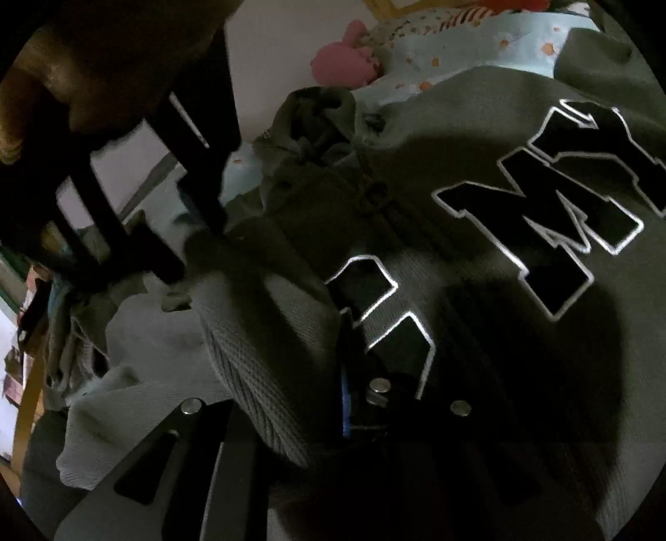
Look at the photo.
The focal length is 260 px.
The surface at 279,151: less than 5 in from camera?
A) Yes
B) No
B
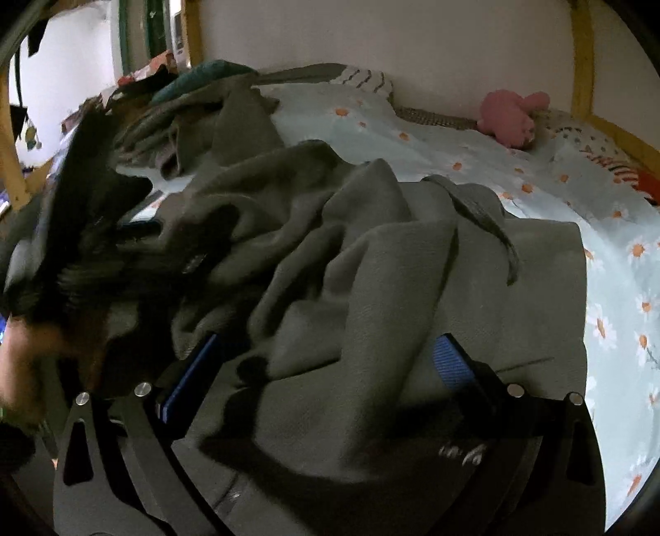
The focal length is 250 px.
The surface at 262,126: less than 7 in from camera?
A) No
B) Yes
A
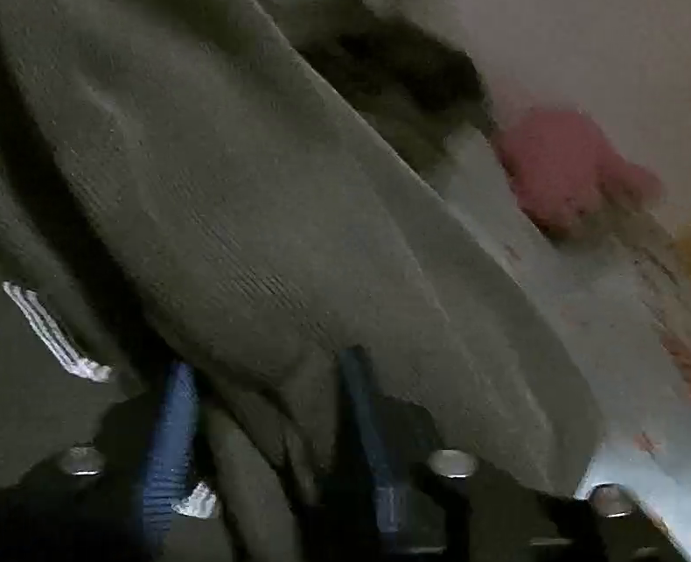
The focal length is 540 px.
The surface at 635,117: less than 30 in from camera?
A) Yes
B) No
B
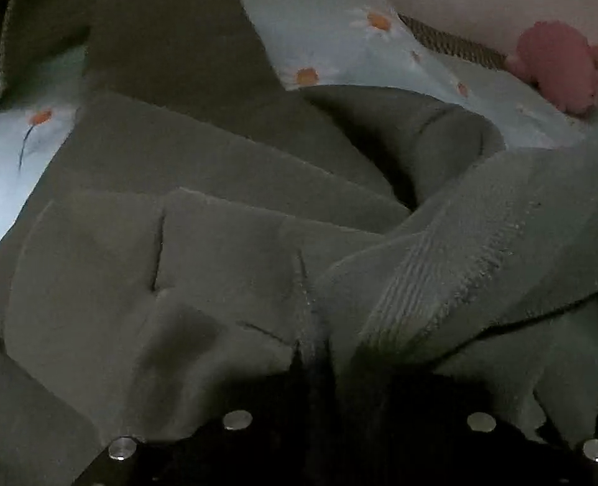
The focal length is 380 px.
The surface at 491,26: less than 20 in from camera?
A) Yes
B) No
B
